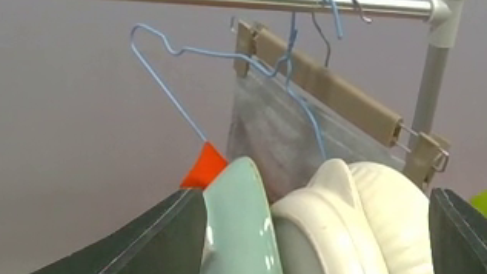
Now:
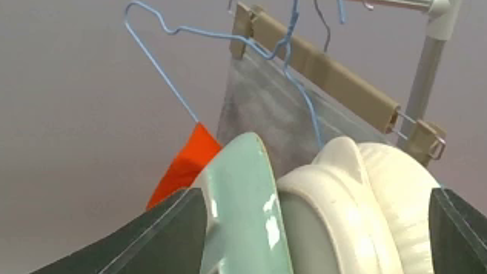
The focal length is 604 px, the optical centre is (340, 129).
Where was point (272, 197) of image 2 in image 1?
[266, 223]
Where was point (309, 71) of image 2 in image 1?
[312, 87]
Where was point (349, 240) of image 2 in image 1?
[340, 267]
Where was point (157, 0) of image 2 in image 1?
[161, 22]
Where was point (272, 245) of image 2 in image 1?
[267, 271]
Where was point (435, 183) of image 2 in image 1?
[429, 203]
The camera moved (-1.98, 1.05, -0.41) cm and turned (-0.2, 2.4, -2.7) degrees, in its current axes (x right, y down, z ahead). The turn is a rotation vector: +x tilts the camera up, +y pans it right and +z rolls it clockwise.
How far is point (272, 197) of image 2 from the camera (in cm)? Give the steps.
Match in image 1: (266, 223)
Lens distortion: small
Corrected for the turn = (266, 223) rotated by (0.2, -2.4, 2.7) degrees = (236, 217)
Parallax in x = 236 − 272 = -36 px
Pixels from centre = 236 − 340 = -104 px
Depth = (focal length × move right − pixels from centre × move ahead) ÷ parallax = (604 × (-1.98) − (-104) × (-0.41)) ÷ (-36) = (-1195.92 − 42.64) ÷ (-36) = -1238.56 ÷ (-36) = 34.4 cm
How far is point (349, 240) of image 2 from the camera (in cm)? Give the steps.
Match in image 1: (340, 267)
Lens distortion: small
Corrected for the turn = (340, 267) rotated by (0.2, -2.4, 2.7) degrees = (308, 264)
Parallax in x = 308 − 349 = -41 px
Pixels from centre = 308 − 340 = -32 px
Depth = (focal length × move right − pixels from centre × move ahead) ÷ parallax = (604 × (-1.98) − (-32) × (-0.41)) ÷ (-41) = (-1195.92 − 13.12) ÷ (-41) = -1209.04 ÷ (-41) = 29.5 cm
